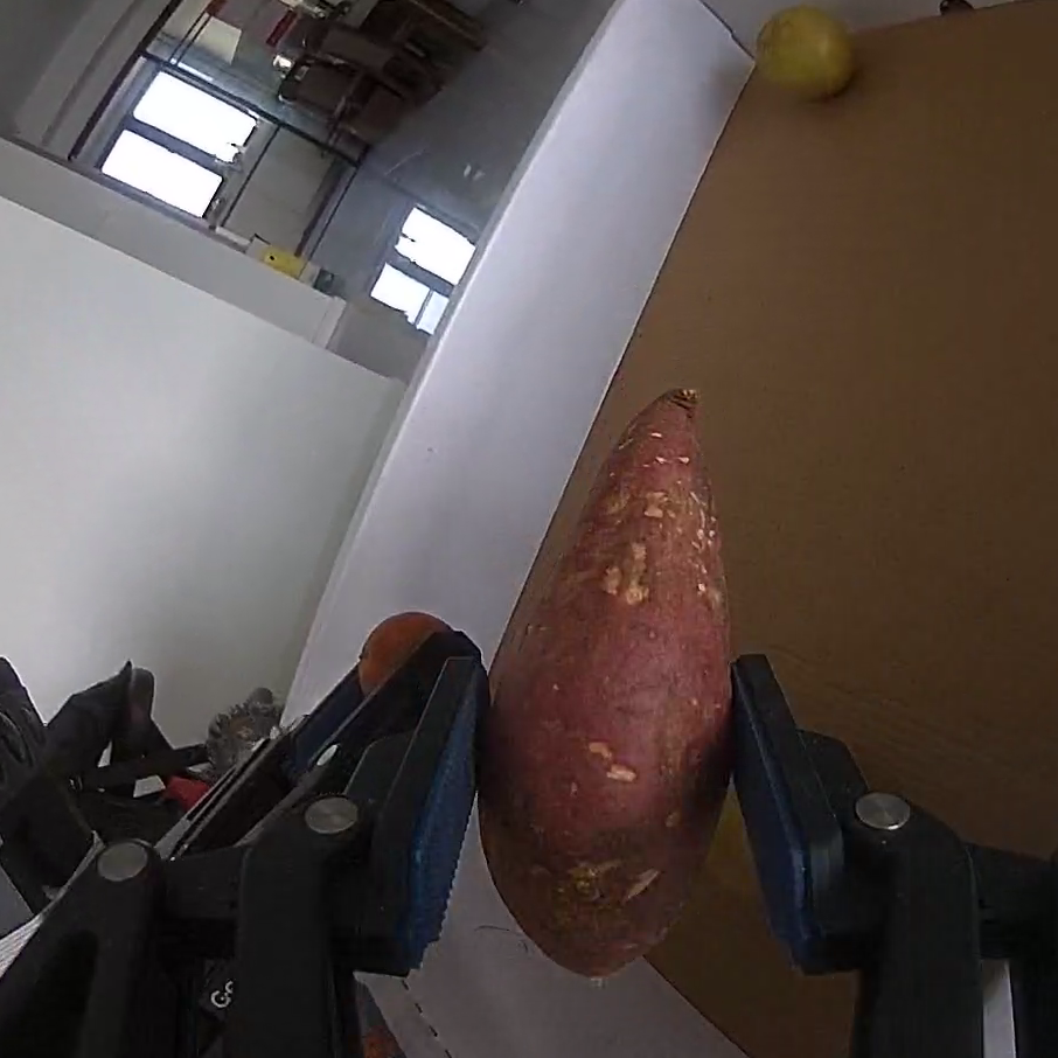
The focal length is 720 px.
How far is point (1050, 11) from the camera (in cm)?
21.7
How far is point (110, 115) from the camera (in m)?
3.593
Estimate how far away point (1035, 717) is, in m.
0.161
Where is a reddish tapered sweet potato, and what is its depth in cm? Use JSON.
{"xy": [606, 761], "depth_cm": 9.3}
